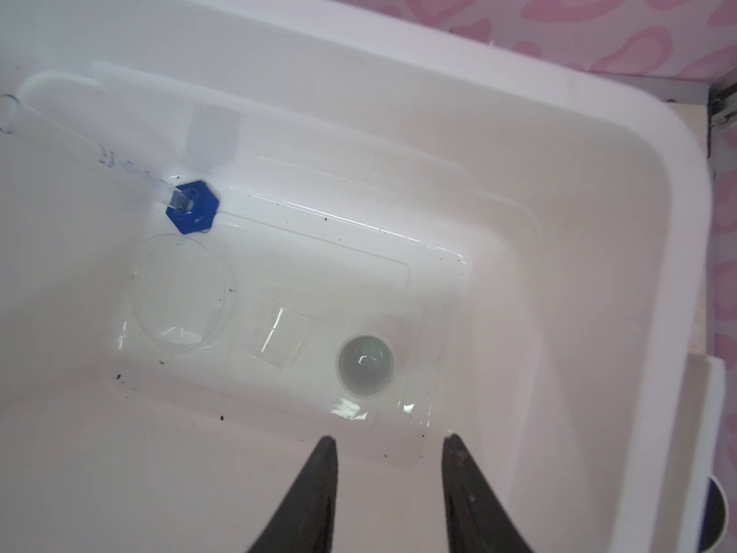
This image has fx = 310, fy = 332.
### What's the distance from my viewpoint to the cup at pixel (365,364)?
26.1 cm.

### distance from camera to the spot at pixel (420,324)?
26.1 cm.

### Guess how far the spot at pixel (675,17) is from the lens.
22.6 cm.

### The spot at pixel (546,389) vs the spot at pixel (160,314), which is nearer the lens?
The spot at pixel (546,389).

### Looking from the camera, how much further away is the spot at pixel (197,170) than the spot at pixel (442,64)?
16.7 cm.

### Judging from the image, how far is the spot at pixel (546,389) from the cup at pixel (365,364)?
15.4 cm.

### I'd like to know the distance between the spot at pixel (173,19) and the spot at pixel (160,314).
22.0 cm.

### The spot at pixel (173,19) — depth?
11.4 cm.

